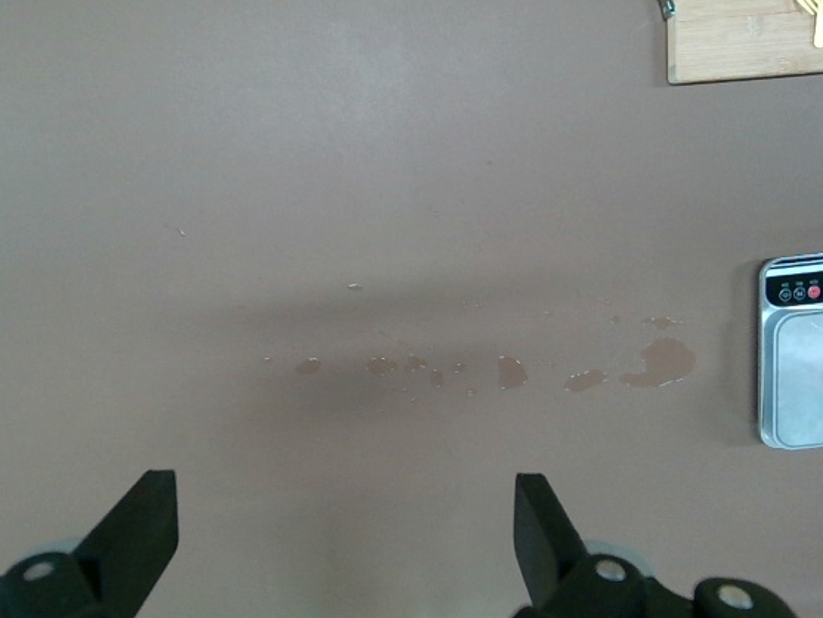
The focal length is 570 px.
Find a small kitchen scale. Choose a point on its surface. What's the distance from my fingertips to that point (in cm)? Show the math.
Where the fingertips would meet: at (348, 486), depth ≈ 16.4 cm
Small kitchen scale: at (804, 399), depth ≈ 56.9 cm
Ahead = object depth - fingertip depth = 56.9 - 16.4 = 40.5 cm
Right of the fingertips ≈ 43.2 cm
Down from the fingertips ≈ 6.8 cm
Distance = √(ahead² + right² + down²) = √(40.5² + 43.2² + 6.8²) = 59.6 cm
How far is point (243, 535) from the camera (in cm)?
62.1
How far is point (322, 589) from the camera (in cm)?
63.4
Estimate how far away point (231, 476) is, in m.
0.609
